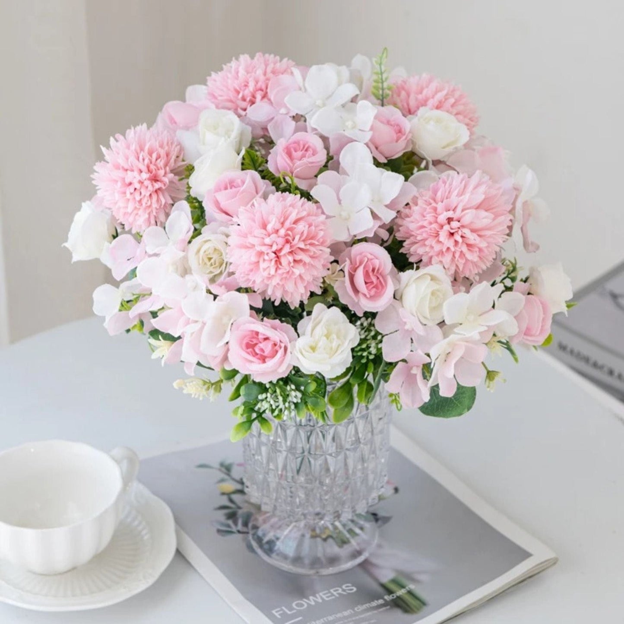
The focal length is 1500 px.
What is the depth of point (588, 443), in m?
1.11
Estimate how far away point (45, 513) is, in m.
0.96
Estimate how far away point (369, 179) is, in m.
0.83
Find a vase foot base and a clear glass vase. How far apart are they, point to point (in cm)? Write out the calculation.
Vase foot base: at (313, 543), depth ≈ 97.8 cm
Clear glass vase: at (317, 489), depth ≈ 95.0 cm
Offset across the image ≈ 3.9 cm
Depth offset = 97.8 − 95.0 = 2.8 cm
Distance = √(offset across the image² + depth offset²) = √(3.9² + 2.8²) = 4.8 cm
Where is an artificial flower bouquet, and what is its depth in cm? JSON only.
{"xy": [321, 241], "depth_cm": 81.3}
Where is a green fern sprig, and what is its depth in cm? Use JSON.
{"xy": [381, 78], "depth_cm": 91.5}
